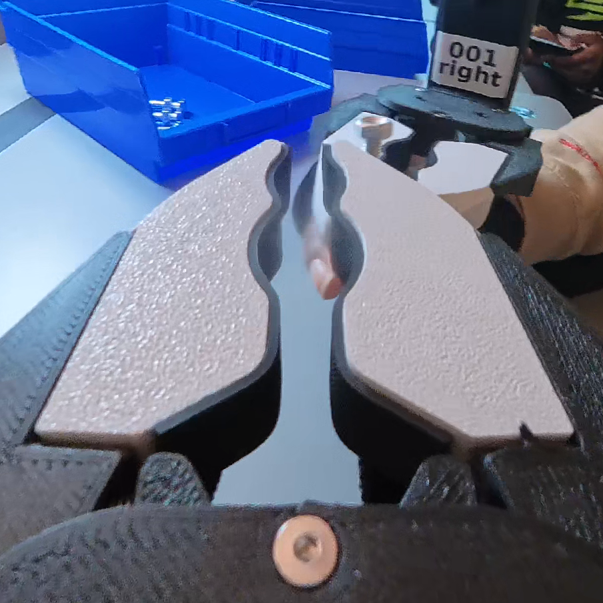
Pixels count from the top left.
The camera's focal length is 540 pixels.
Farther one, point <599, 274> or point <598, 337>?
Point <599, 274>
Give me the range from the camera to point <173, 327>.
8.0 centimeters
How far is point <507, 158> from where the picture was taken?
20.9 centimeters
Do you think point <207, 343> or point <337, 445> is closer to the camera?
Point <207, 343>
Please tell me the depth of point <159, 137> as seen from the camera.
39.3 centimeters
